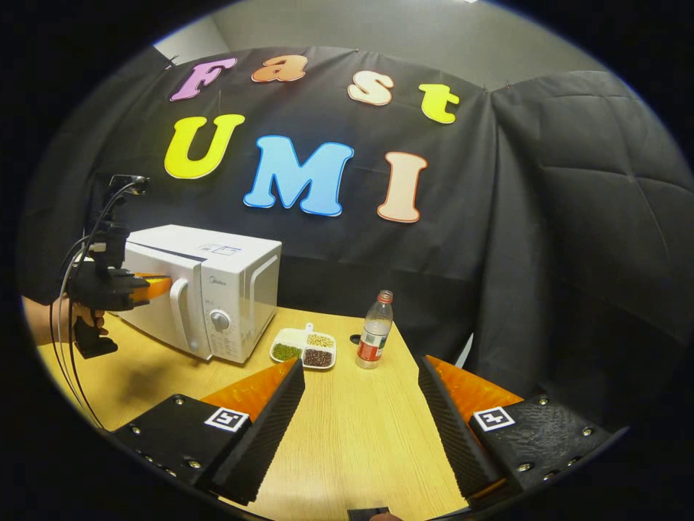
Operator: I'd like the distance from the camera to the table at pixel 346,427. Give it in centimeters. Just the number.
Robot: 30
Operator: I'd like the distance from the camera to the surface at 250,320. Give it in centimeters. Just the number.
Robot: 44
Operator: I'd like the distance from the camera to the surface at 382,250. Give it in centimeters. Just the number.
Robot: 79
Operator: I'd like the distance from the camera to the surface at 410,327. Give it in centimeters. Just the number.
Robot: 83
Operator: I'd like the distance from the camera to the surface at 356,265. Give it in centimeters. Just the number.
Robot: 80
